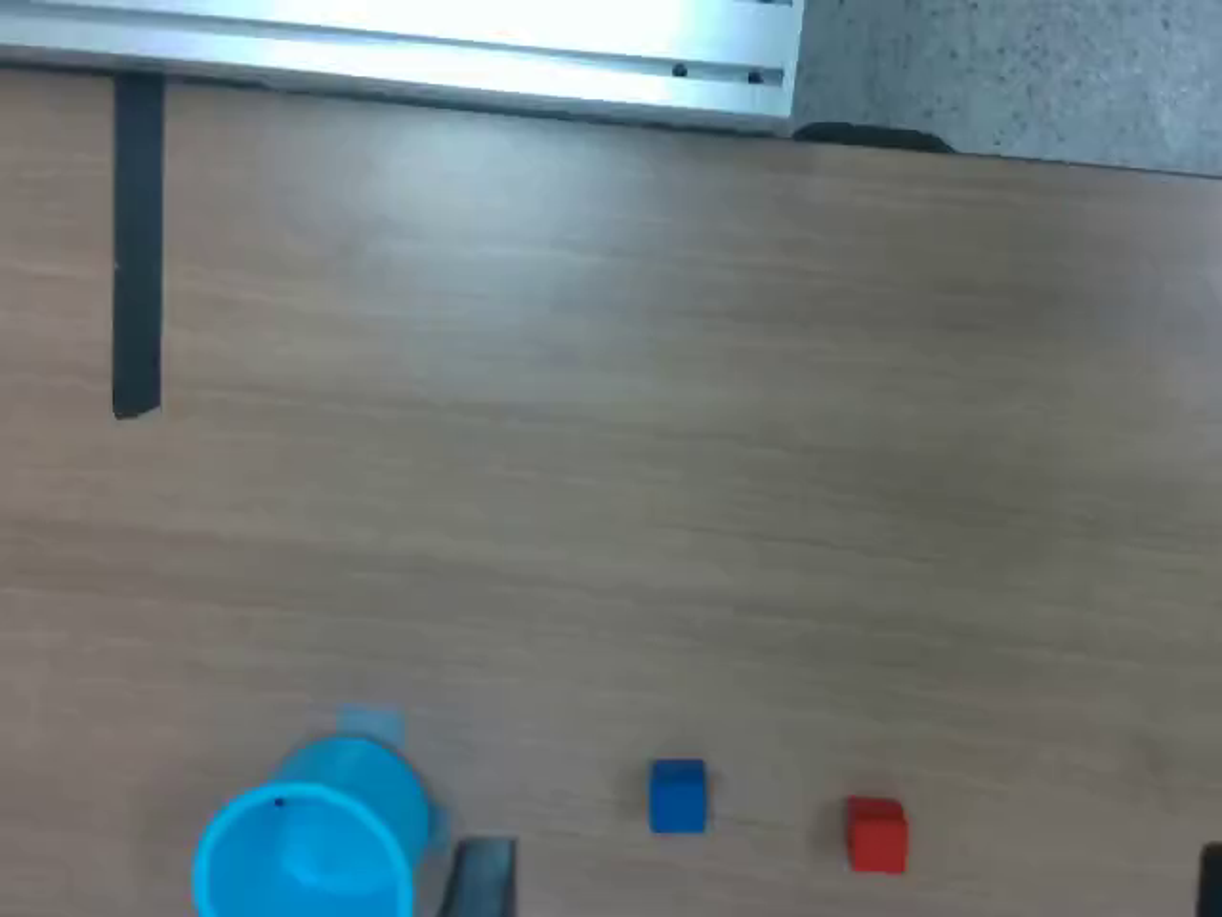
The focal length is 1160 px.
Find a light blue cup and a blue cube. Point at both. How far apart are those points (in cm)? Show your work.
Light blue cup: at (329, 839), depth ≈ 58.9 cm
Blue cube: at (676, 782), depth ≈ 55.7 cm
Difference in the image plane ≈ 17.6 cm
Depth difference = 58.9 − 55.7 = 3.2 cm
Total distance = √(difference in the image plane² + depth difference²) = √(17.6² + 3.2²) = 17.9 cm
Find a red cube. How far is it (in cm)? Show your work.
Location: (875, 820)
Edges: (877, 799), (877, 872)
Size in pixels = 872 − 799 = 73 px
Actual size ≈ 3.3 cm
Depth = focal length × actual size / size in pixels = 1160 × 3.3 / 73 = 52.4 cm
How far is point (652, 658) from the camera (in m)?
0.568
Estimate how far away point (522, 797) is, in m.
0.586
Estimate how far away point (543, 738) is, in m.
0.579
